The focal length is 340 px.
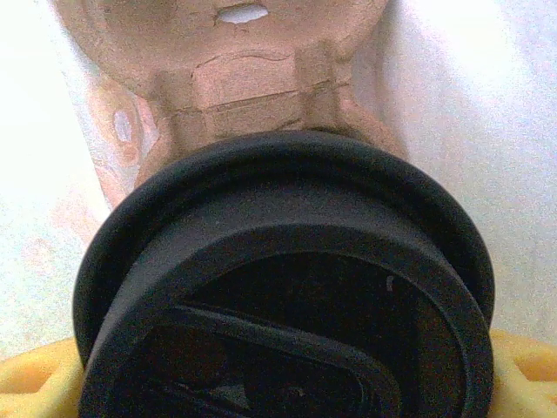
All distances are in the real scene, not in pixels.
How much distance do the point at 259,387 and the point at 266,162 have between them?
4.7 centimetres

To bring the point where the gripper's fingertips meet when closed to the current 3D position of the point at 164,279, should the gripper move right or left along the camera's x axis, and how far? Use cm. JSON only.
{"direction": "left", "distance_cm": 1.9}

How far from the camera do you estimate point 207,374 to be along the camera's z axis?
0.07 meters

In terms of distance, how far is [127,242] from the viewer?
2.62 inches

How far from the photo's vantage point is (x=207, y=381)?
2.80 inches

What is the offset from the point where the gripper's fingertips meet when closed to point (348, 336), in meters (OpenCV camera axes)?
(0.012, -0.011, -0.028)

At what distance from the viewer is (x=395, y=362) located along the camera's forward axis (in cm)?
6.8

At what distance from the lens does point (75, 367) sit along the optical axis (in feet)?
0.22

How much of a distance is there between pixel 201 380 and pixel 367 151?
0.189 ft

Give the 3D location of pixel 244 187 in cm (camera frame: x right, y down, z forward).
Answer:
(-0.7, -0.4, 6.3)

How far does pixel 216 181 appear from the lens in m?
0.06

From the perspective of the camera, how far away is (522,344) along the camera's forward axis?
7.0 centimetres

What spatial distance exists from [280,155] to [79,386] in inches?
2.24

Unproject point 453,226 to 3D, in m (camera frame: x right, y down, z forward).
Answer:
(0.034, 0.004, 0.067)

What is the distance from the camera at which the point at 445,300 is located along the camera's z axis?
0.182 feet

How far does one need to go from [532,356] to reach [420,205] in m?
0.04

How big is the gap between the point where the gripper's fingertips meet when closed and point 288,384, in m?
0.02

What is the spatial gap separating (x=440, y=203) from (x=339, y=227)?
0.03 meters

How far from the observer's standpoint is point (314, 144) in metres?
0.06

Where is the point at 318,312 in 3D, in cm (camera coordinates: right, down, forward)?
(0.7, 2.0, 6.4)
